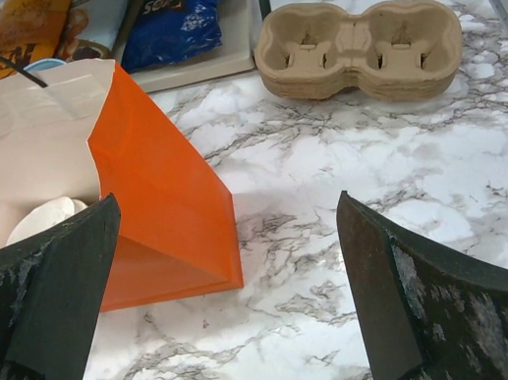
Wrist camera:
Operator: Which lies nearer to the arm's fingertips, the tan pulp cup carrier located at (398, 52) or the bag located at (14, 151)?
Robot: the bag
